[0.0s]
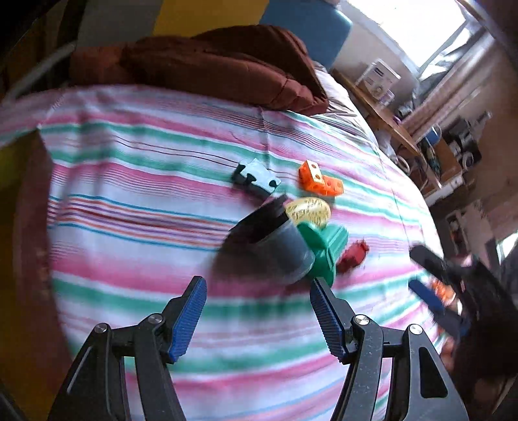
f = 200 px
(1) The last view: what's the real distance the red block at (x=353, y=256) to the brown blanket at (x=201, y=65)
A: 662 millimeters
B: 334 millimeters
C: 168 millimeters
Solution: B: 334 millimeters
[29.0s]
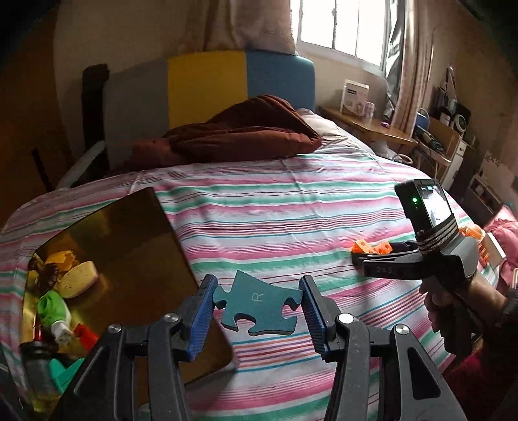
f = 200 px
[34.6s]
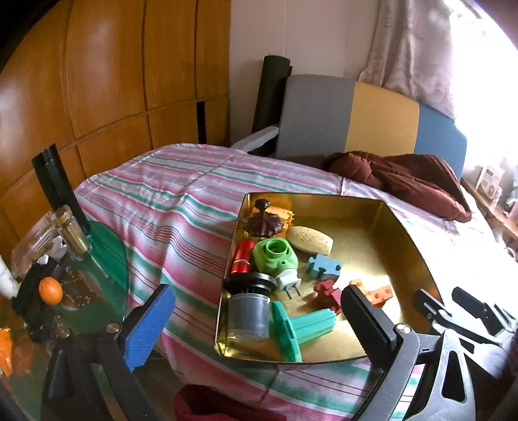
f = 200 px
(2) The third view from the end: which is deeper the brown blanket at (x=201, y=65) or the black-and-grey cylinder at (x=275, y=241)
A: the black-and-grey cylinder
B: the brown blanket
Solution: B: the brown blanket
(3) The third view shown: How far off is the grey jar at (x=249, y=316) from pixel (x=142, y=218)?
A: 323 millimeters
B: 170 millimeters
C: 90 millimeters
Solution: A: 323 millimeters
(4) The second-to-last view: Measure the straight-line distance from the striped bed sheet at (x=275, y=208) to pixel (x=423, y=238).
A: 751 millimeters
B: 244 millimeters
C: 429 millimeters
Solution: B: 244 millimeters
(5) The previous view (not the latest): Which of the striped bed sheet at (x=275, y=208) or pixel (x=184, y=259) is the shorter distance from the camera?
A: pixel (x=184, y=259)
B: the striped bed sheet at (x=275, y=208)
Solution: A: pixel (x=184, y=259)
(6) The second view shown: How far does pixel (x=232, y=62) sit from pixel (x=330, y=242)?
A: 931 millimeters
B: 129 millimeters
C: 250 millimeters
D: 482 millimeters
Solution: A: 931 millimeters
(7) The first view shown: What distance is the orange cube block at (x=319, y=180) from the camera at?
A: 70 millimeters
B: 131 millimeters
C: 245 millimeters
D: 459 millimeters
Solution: C: 245 millimeters
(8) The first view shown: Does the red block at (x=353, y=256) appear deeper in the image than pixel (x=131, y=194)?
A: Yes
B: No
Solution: A: Yes
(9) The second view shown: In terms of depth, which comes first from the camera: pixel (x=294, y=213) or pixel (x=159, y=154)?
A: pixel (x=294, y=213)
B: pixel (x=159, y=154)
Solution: A: pixel (x=294, y=213)
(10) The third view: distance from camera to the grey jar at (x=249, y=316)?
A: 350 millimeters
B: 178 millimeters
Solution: B: 178 millimeters
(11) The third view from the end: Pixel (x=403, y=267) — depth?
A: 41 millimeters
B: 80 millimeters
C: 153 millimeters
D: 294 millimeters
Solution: D: 294 millimeters
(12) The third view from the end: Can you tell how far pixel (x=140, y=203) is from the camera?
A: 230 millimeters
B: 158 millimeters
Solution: B: 158 millimeters
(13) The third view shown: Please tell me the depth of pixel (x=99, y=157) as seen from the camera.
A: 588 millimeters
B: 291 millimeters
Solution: A: 588 millimeters
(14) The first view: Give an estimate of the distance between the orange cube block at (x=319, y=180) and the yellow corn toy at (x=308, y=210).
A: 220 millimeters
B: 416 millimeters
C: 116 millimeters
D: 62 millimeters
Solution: D: 62 millimeters
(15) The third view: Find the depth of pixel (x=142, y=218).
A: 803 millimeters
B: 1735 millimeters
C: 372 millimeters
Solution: C: 372 millimeters
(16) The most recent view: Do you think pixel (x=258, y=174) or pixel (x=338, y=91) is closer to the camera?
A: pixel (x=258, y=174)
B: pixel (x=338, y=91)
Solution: A: pixel (x=258, y=174)
